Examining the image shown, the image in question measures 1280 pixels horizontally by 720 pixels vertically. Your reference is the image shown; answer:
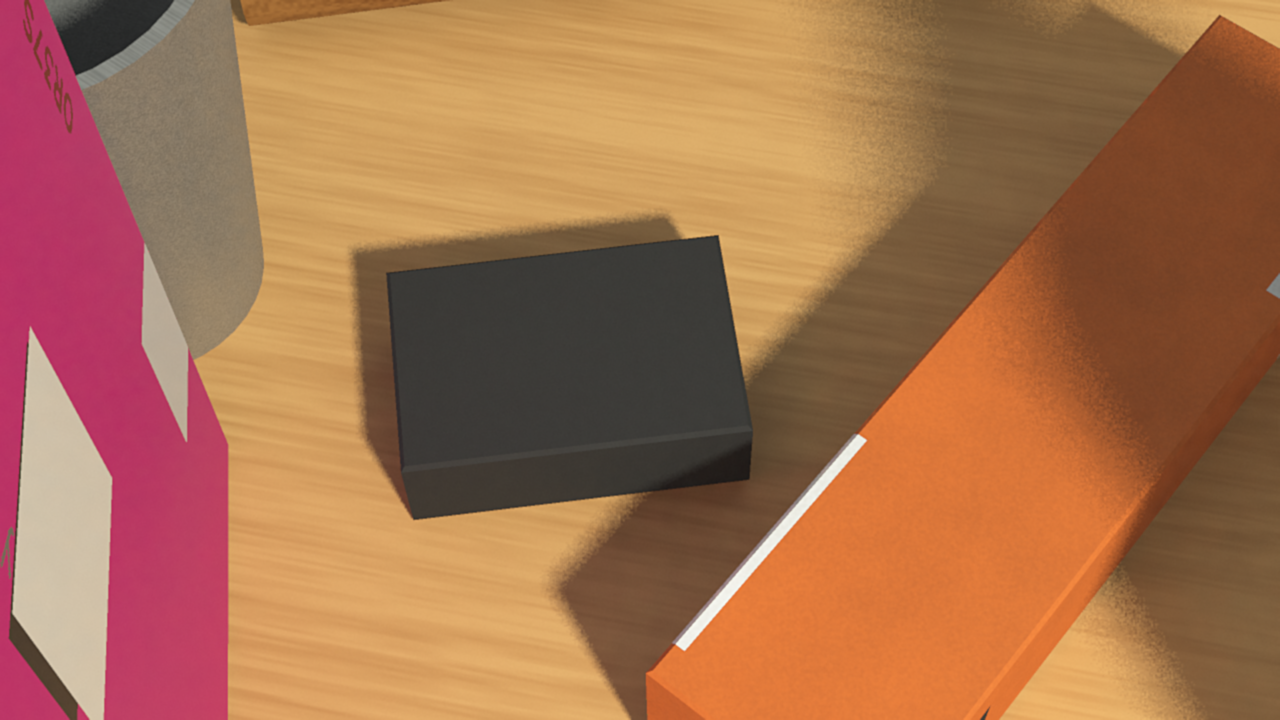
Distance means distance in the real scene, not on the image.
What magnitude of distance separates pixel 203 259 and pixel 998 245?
15.7 cm

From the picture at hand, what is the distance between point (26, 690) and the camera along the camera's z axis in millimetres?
231

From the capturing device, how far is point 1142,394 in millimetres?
344

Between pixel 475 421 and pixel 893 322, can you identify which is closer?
pixel 475 421

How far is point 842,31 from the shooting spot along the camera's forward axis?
0.433 metres

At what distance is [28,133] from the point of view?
256mm

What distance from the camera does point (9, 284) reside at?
0.240m

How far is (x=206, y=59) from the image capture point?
0.327 m

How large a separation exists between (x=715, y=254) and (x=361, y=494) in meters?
0.081

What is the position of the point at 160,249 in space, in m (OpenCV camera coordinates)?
(-0.085, -0.020, 0.354)

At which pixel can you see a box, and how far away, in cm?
[567, 377], 36.6 cm

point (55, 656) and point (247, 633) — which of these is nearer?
point (55, 656)

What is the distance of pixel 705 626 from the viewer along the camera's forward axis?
323mm

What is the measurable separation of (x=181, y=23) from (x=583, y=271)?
96mm

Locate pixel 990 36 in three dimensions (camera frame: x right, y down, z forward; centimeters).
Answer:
(7.6, -7.0, 43.1)

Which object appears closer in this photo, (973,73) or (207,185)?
(207,185)

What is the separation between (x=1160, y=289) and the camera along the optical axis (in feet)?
1.162
